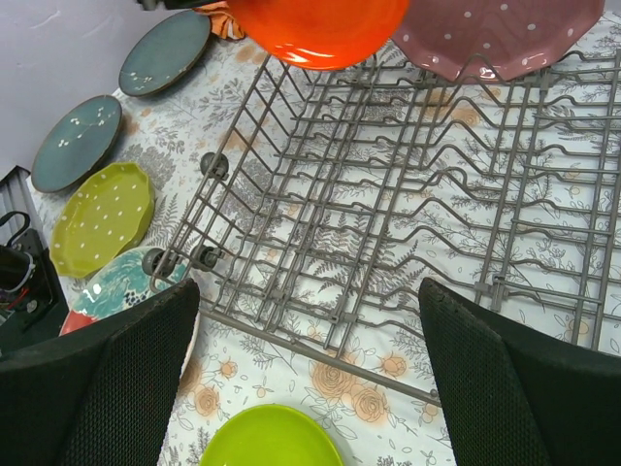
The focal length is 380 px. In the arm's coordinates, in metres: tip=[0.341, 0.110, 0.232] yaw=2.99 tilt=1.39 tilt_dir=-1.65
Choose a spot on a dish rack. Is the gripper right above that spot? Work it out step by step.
Dish rack: pixel (374, 177)
Spot straight below the gripper: (407, 374)
Gap right in the image ≈ -0.011 m
Gap up in the image ≈ 0.208 m
Image right, in the arm's axes = (cos(yaw), sin(yaw)) = (cos(2.99), sin(2.99)) = (-0.989, 0.151)
Image up, in the arm's axes = (-sin(yaw), cos(yaw)) = (-0.151, -0.989)
Move = gap right × image right + gap up × image up = -0.011 × (-0.989, 0.151) + 0.208 × (-0.151, -0.989) = (-0.021, -0.207) m
Goal = tip + move = (0.341, 0.110) + (-0.021, -0.207) = (0.320, -0.097) m
Distance to move = √((-0.021)² + (-0.207)²) = 0.208 m
Lined up (within 0.02 m)? 0.208 ≥ 0.02, so no
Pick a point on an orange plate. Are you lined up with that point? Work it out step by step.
Orange plate: pixel (320, 34)
Spot straight below the gripper: (407, 374)
Gap right in the image ≈ -0.011 m
Gap up in the image ≈ 0.238 m
Image right, in the arm's axes = (cos(yaw), sin(yaw)) = (cos(2.99), sin(2.99)) = (-0.989, 0.151)
Image up, in the arm's axes = (-sin(yaw), cos(yaw)) = (-0.151, -0.989)
Move = gap right × image right + gap up × image up = -0.011 × (-0.989, 0.151) + 0.238 × (-0.151, -0.989) = (-0.025, -0.237) m
Goal = tip + move = (0.341, 0.110) + (-0.025, -0.237) = (0.316, -0.127) m
Distance to move = √((-0.025)² + (-0.237)²) = 0.238 m
Lined up (within 0.02 m)? 0.238 ≥ 0.02, so no
